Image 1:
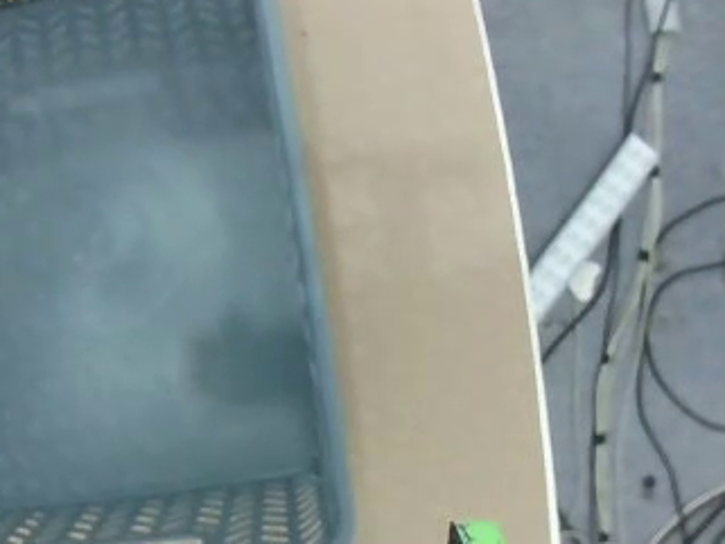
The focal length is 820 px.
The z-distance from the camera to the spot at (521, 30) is 132.8cm.
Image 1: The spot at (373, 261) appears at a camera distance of 43.3cm.
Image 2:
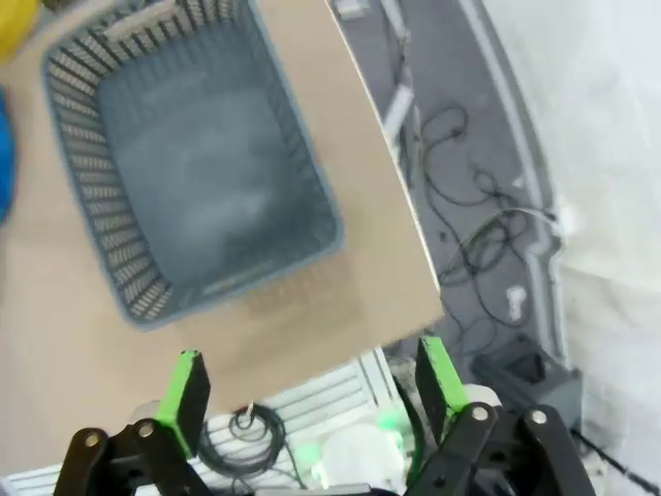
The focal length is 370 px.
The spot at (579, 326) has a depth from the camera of 141.3cm.
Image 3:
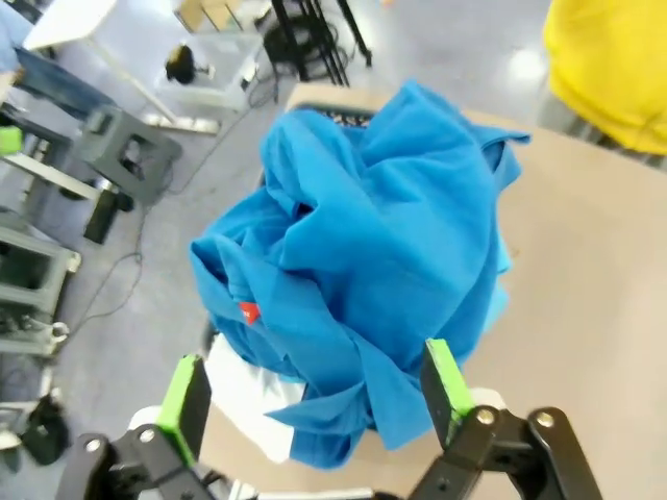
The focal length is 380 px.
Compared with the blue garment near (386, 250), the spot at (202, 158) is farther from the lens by 147.6cm.
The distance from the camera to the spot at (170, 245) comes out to 161.8cm.
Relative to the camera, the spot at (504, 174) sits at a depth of 28.7cm.
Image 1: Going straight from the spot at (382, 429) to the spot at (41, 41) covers 28.3cm.
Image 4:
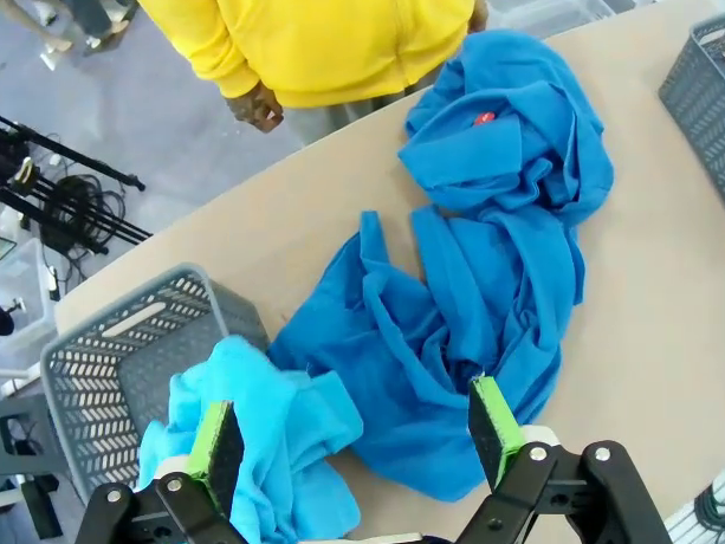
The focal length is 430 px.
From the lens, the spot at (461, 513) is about 38.7cm away.
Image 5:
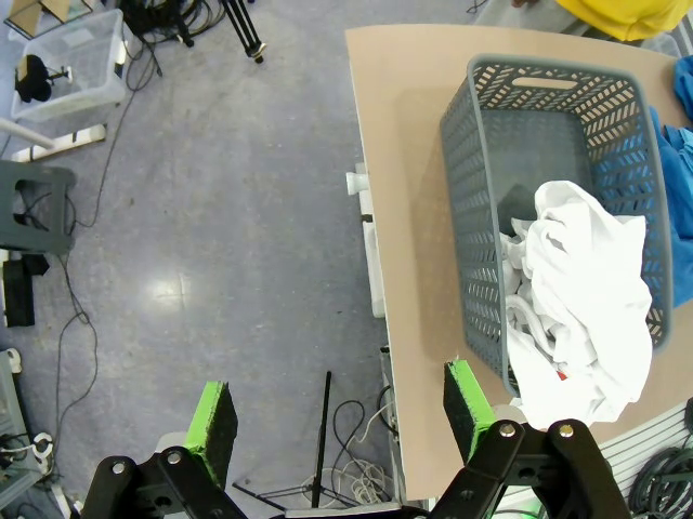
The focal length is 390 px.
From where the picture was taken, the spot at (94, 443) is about 128.8cm away.
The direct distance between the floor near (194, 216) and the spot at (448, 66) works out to 108.0cm.
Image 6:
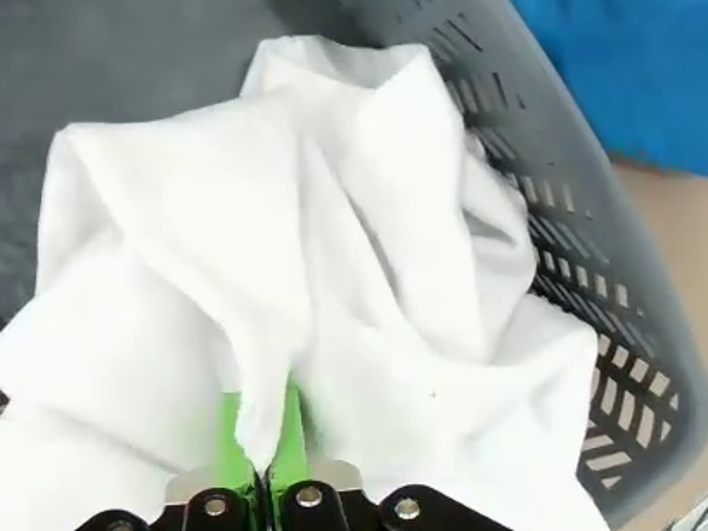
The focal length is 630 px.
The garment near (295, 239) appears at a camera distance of 14.3cm.
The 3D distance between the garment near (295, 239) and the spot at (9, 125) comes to 17.0cm.
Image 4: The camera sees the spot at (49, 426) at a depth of 133.6cm.
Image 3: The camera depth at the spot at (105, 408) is 154.1cm.
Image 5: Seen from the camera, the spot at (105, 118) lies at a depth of 126.4cm.
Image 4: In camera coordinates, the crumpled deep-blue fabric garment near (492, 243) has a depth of 39.3cm.
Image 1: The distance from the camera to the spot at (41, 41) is 41.8cm.
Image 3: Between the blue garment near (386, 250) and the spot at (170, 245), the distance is 161.6cm.
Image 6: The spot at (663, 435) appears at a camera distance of 17.7cm.
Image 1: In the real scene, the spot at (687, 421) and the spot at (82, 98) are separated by 122.5cm, point to point.
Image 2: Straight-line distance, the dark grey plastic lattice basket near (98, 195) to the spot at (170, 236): 11.0cm.
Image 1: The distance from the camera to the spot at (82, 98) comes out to 41.9cm.
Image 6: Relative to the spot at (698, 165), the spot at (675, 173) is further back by 4.3cm.
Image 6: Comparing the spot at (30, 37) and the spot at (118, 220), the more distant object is the spot at (30, 37).
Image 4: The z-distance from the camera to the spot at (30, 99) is 181.4cm.
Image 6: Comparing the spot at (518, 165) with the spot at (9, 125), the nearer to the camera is the spot at (518, 165).
